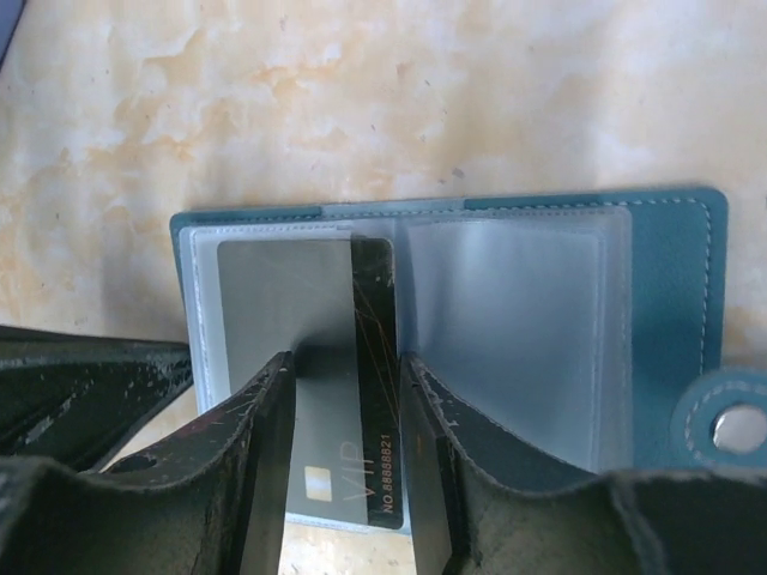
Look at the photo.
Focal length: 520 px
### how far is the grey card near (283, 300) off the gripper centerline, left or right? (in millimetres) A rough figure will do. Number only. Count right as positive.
-19

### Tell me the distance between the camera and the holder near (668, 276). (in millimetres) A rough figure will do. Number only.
119

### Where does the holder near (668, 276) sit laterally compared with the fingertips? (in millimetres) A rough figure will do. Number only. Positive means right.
+75

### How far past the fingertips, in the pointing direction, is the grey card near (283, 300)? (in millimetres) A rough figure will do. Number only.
18

